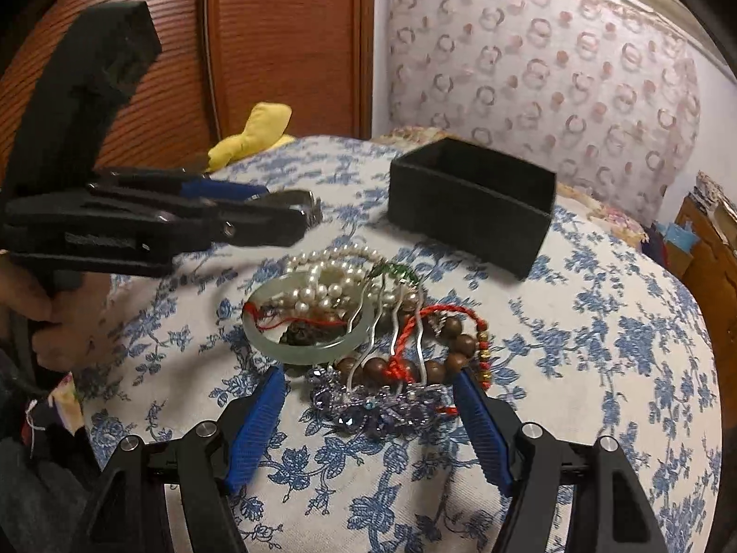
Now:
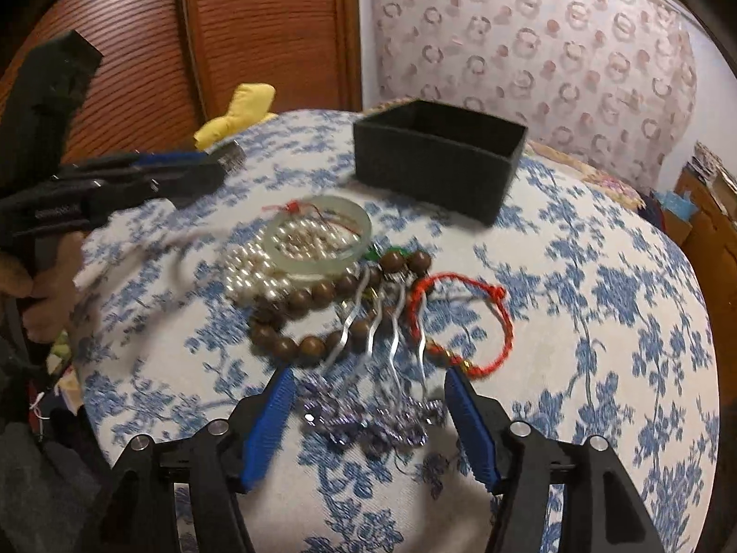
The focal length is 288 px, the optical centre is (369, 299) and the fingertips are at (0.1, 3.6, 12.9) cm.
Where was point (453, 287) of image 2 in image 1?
[493, 345]
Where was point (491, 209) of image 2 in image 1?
[527, 262]
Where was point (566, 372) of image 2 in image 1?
[594, 425]
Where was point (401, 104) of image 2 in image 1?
[431, 141]
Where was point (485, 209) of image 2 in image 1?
[521, 262]
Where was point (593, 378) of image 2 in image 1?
[616, 429]
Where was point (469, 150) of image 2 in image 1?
[509, 202]
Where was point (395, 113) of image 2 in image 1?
[425, 151]
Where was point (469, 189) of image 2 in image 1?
[507, 241]
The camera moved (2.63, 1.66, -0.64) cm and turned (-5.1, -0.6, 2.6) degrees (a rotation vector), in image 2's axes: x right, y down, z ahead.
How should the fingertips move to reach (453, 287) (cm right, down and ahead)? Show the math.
Match in image 1: (493, 345)
Lens distortion: too large to triangulate
Estimated depth ≈ 16.6 cm
Right of the camera ≈ 5.0 cm
Down from the camera ≈ -0.7 cm
Offset = (right, down, depth) - fingertips = (5.0, -0.7, 16.6) - (0.1, 3.6, 12.9) = (4.9, -4.3, 3.7) cm
Would closing now pinch that exact spot? no
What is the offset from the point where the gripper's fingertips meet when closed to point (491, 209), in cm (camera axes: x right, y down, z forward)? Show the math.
Match in image 1: (527, 262)
Lens distortion: too large to triangulate
Estimated depth ≈ 18.9 cm
Right of the camera ≈ 8.9 cm
Down from the camera ≈ -6.6 cm
Offset = (right, down, depth) - fingertips = (8.9, -6.6, 18.9) - (0.1, 3.6, 12.9) = (8.8, -10.2, 6.0) cm
Would closing now pinch that exact spot? no
